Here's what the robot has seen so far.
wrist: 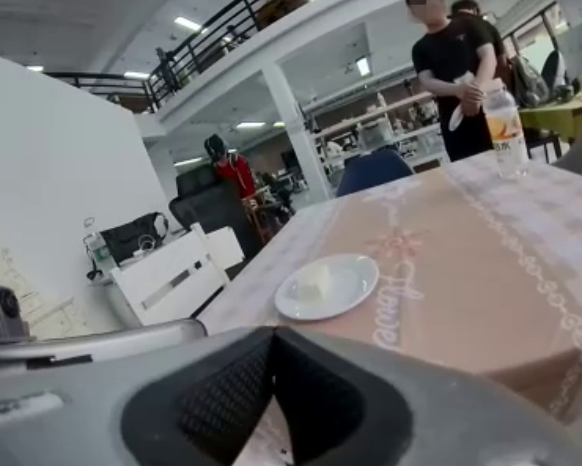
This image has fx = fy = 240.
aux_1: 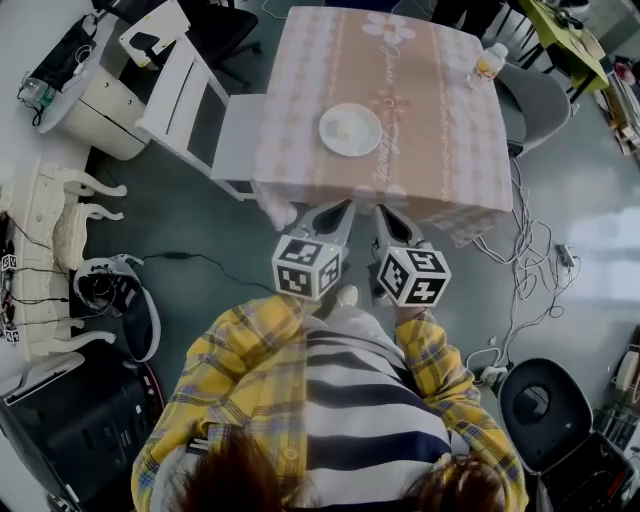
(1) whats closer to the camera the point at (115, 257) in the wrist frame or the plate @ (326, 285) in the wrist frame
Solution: plate @ (326, 285) in the wrist frame
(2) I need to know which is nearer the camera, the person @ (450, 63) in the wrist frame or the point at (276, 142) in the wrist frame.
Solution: person @ (450, 63) in the wrist frame
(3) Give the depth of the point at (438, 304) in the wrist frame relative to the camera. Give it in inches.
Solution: 8.6
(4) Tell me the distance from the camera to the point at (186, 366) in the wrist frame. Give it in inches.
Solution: 2.7
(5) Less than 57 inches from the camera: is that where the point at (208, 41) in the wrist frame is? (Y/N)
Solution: N
